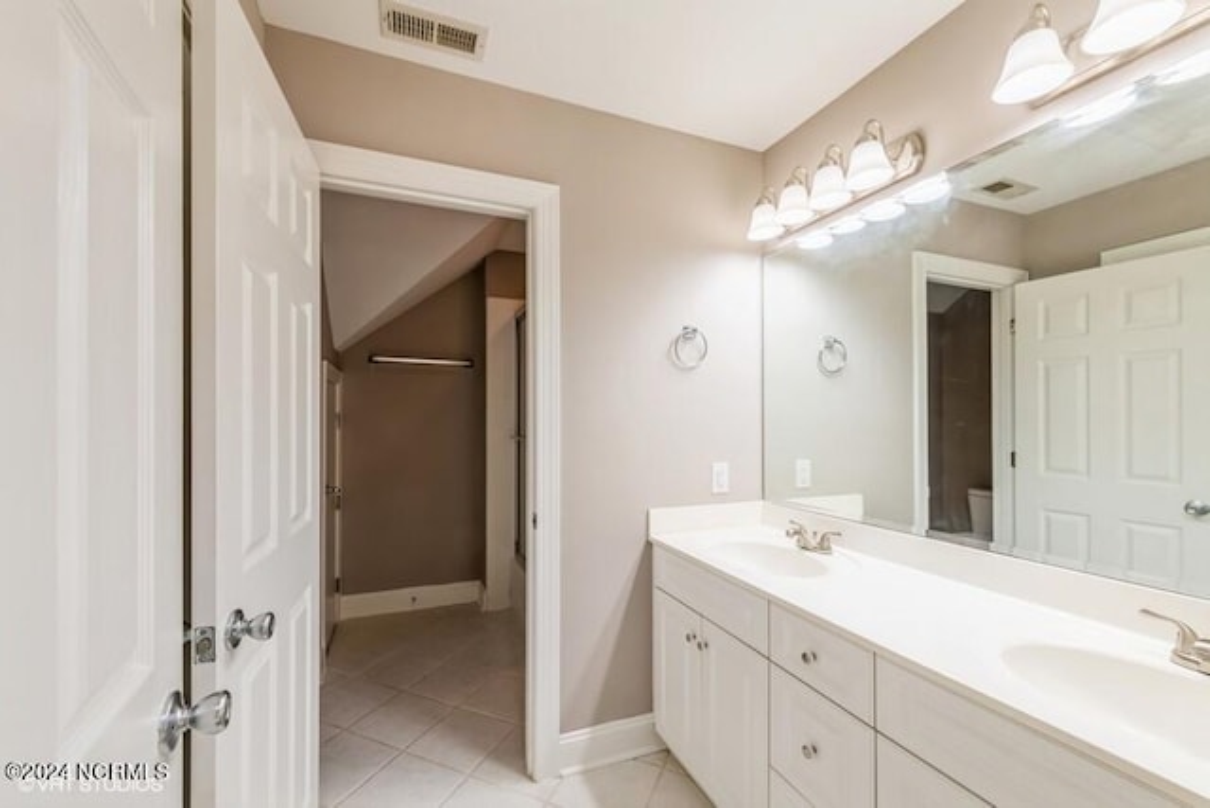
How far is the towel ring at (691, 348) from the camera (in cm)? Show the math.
Edge pixels: (688, 325), (688, 371)
Actual size ≈ 18.9 cm
Size in the image = 371 - 325 = 46 px
Focal length ≈ 520 px
Distance from the camera = focal length × actual size / size in the image = 520 × 18.9 / 46 = 213.7 cm
